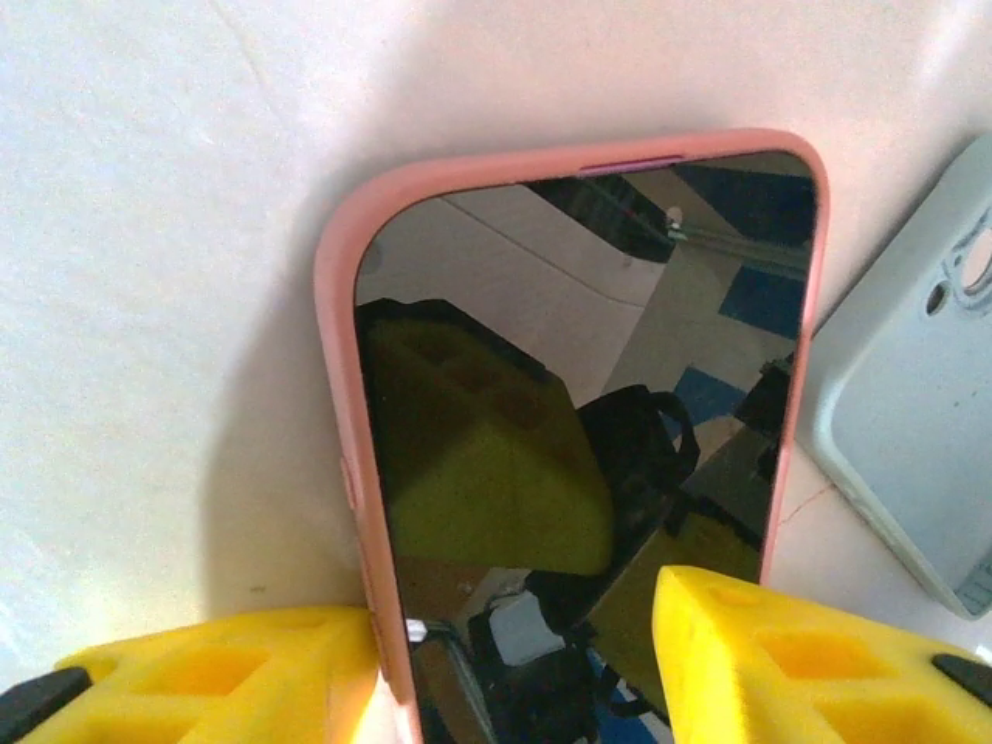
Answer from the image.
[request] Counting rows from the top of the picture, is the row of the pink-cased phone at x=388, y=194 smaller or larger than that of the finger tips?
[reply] smaller
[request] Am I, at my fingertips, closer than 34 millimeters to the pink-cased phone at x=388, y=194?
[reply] no
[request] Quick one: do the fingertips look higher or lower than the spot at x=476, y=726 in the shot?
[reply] higher
